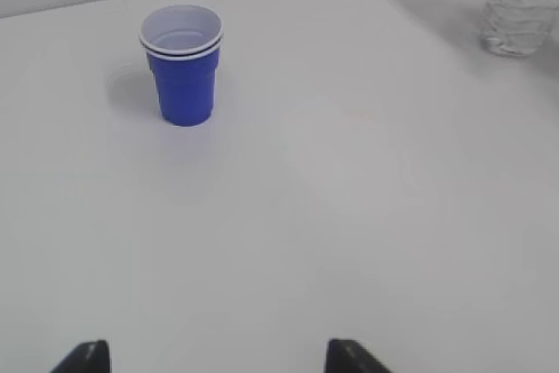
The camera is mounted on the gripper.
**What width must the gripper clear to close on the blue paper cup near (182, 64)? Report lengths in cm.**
That'd be about 5.9 centimetres.

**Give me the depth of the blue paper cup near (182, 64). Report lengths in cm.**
It's 46.7 centimetres away.

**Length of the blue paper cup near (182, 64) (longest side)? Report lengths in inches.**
Looks like 4.2 inches.

